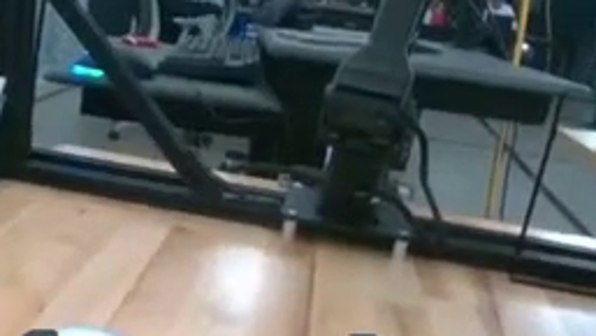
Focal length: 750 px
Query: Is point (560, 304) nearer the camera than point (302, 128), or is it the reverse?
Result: Point (560, 304)
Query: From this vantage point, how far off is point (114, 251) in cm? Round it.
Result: 63 centimeters
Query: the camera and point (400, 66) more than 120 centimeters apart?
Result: No
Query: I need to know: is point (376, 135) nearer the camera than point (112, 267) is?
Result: No
